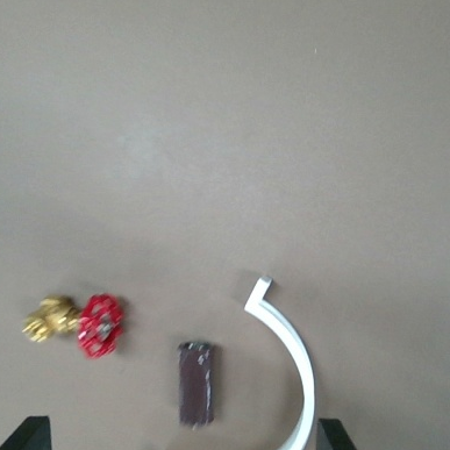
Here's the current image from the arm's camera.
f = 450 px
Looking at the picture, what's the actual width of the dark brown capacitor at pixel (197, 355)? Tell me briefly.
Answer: Width-wise, the dark brown capacitor at pixel (197, 355) comes in at 2.5 centimeters.
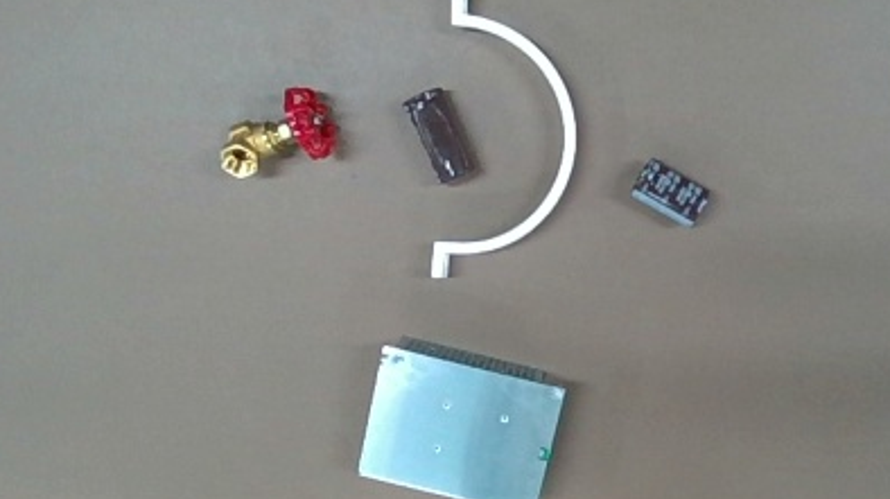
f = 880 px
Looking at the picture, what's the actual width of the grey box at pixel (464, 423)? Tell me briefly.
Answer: Width-wise, the grey box at pixel (464, 423) comes in at 12.9 centimeters.
